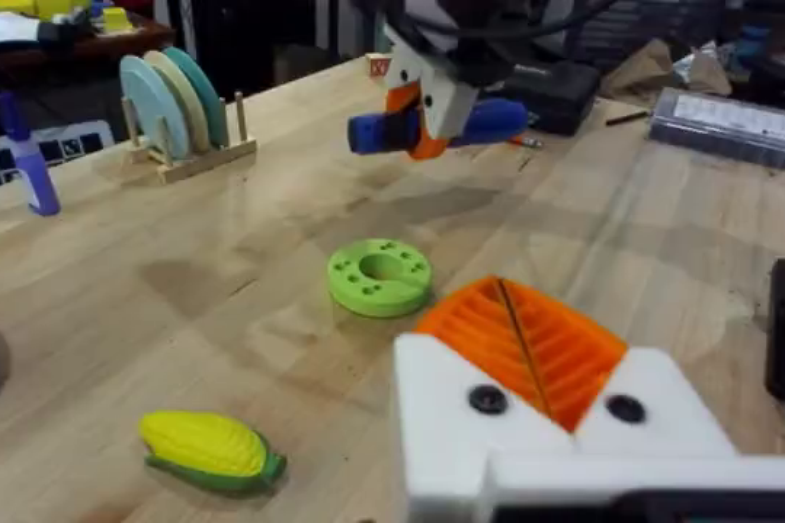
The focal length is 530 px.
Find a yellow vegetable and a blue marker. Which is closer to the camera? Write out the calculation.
Yellow vegetable: pixel (207, 448), depth ≈ 29.4 cm
Blue marker: pixel (29, 159), depth ≈ 49.6 cm
Compare the depths: 29.4 < 49.6
Closer: yellow vegetable
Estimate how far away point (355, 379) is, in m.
0.375
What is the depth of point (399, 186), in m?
0.607
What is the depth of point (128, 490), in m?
0.301
